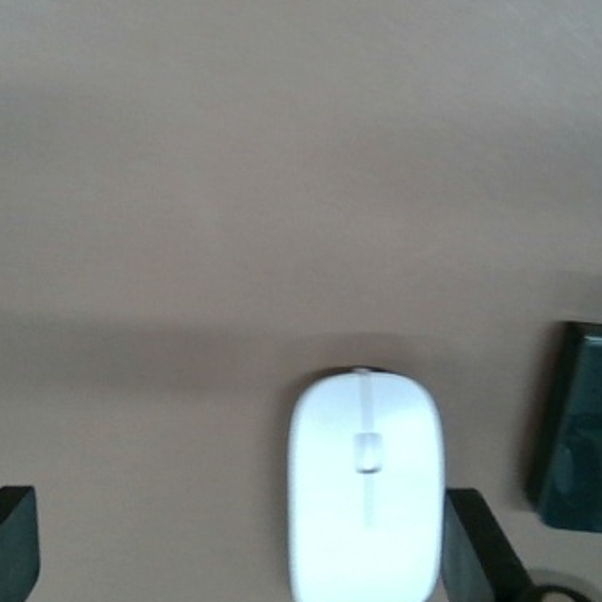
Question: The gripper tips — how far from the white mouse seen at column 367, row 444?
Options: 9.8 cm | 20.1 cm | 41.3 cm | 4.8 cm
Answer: 9.8 cm

